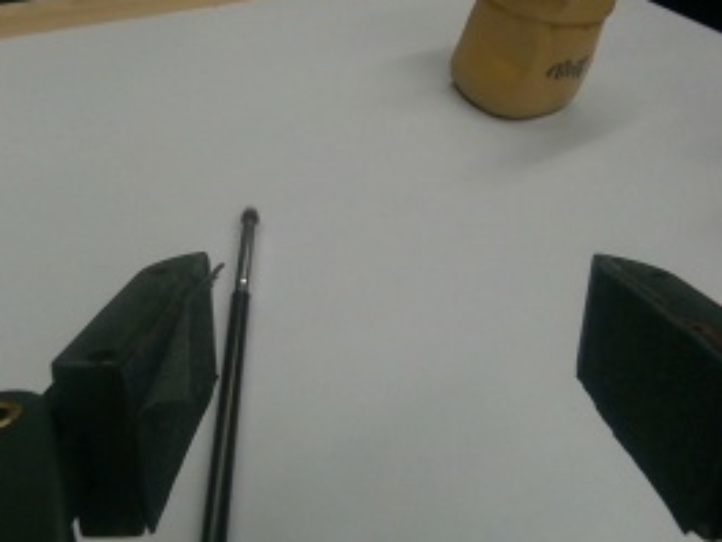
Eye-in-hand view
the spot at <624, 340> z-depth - 3.5 inches
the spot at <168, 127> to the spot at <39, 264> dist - 4.3 inches
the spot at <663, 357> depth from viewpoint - 3.2 inches
